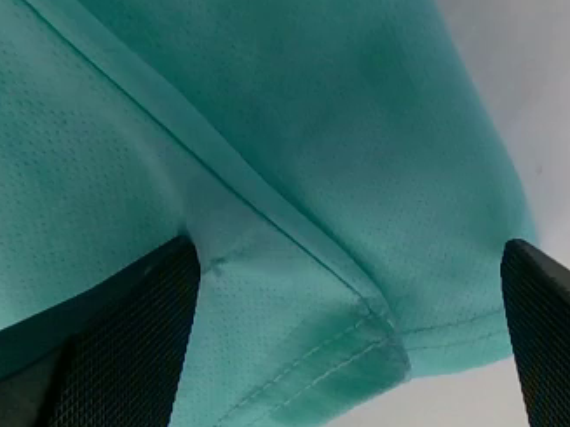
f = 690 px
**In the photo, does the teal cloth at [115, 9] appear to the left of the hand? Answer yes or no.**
Yes

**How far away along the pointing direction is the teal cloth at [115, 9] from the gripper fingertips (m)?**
0.016

